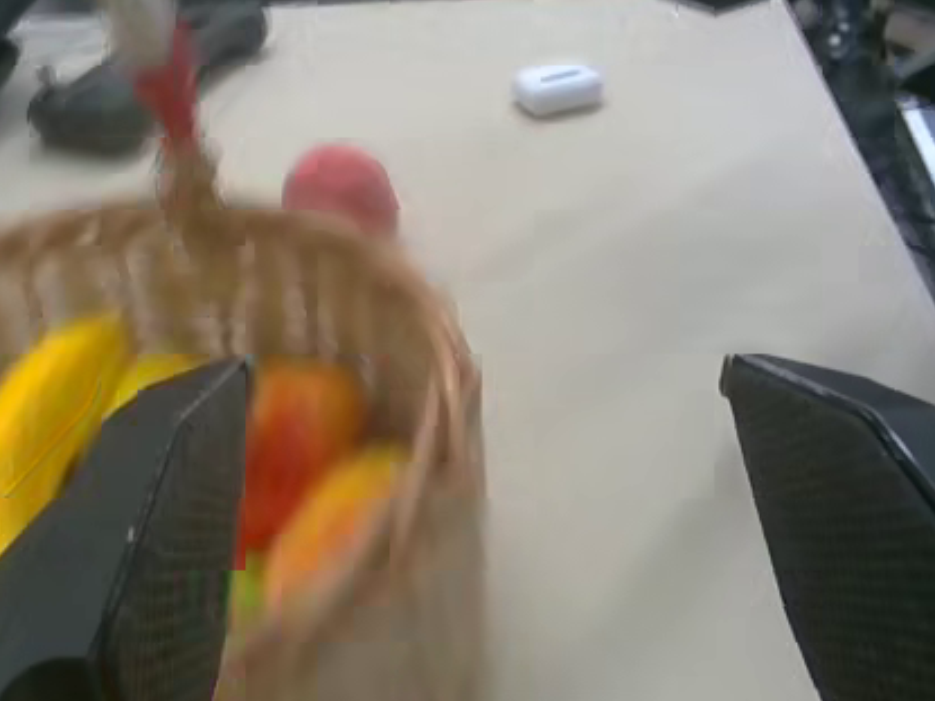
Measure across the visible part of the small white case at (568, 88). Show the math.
Actual size ≈ 5.6 cm
Opposite edges: (514, 93), (601, 86)
Size in pixels = √((601 − 514)² + (93 − 86)²) = 87 px
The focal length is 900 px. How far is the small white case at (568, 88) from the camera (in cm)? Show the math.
Depth = focal length × actual size / size in pixels = 900 × 5.6 / 87 = 57.9 cm
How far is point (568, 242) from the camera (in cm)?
45.7
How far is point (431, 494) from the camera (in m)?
0.177
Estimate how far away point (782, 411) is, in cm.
9.1
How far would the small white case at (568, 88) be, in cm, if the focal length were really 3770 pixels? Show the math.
Depth = focal length × actual size / size in pixels = 3770 × 5.6 / 87 = 242.7 cm
